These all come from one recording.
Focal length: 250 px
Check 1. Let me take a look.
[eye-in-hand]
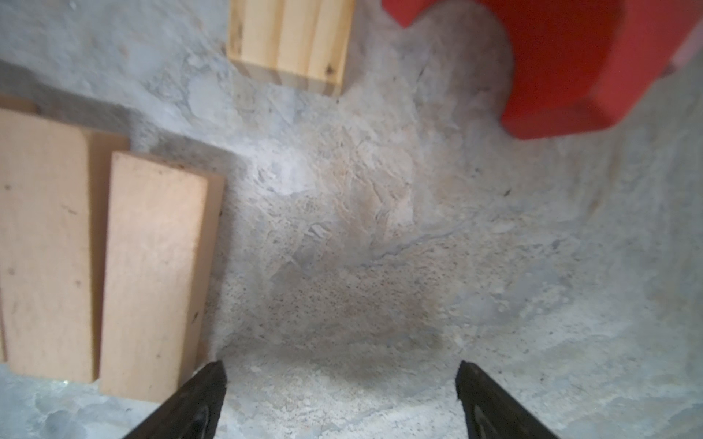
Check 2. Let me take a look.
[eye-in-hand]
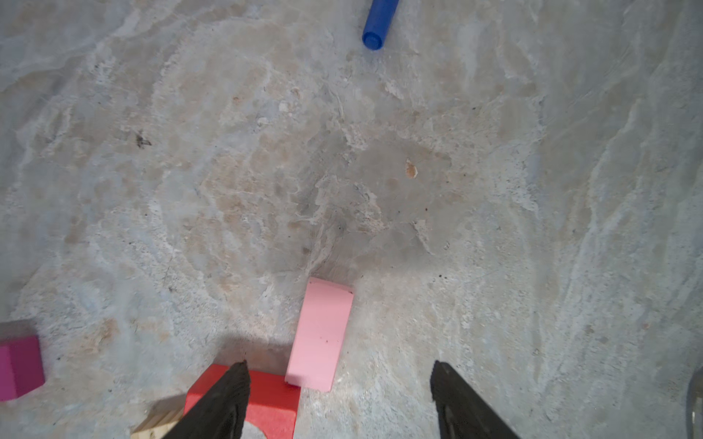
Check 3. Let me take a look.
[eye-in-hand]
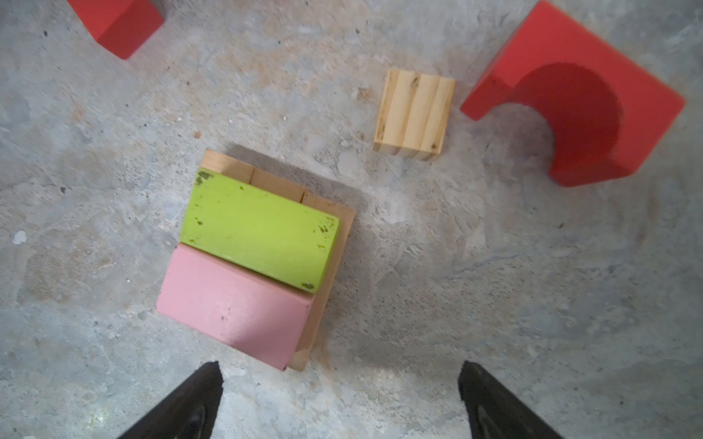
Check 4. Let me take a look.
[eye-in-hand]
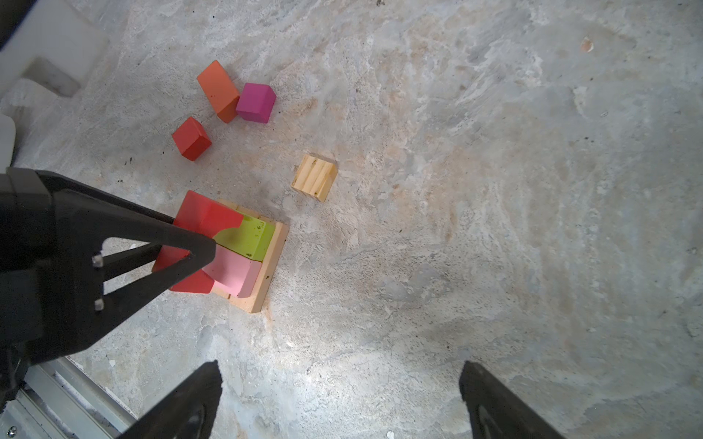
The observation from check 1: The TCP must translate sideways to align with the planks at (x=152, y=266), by 0.054 meters left.
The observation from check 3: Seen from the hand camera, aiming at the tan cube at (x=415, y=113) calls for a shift up.
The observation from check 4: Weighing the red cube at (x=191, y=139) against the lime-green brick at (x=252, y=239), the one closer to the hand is the lime-green brick.
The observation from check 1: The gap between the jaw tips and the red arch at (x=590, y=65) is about 0.111 meters.
